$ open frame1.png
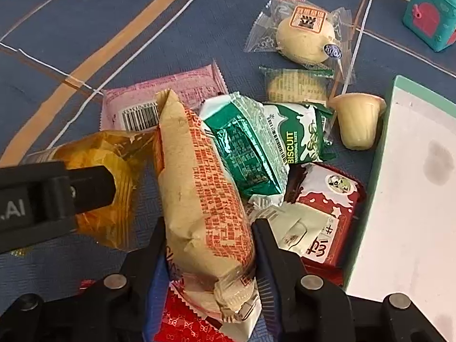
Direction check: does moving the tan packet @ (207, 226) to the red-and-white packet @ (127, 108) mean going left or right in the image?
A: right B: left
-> B
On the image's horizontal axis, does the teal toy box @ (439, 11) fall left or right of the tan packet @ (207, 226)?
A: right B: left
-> A
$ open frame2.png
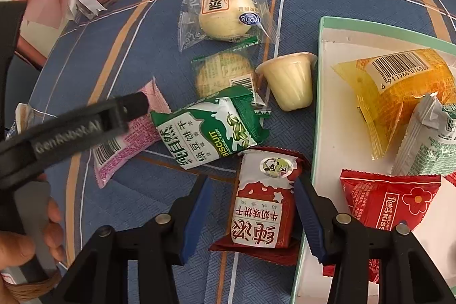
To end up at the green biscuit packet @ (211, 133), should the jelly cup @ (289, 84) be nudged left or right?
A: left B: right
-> A
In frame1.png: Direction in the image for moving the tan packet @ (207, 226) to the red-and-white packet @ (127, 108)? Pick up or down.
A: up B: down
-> A
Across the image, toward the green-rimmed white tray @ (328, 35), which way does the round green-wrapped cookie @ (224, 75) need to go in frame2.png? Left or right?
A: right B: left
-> A
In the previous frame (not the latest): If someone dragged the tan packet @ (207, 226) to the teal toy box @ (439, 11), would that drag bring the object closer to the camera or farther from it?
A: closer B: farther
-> B
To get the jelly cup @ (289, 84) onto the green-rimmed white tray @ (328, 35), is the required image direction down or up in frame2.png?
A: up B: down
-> A
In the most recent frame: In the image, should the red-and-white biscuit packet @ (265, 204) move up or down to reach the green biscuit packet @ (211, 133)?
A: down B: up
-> B
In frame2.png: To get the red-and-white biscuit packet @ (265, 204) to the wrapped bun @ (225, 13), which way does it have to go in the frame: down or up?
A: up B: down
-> A
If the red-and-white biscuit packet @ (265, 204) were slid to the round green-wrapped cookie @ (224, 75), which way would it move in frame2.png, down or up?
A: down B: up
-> B
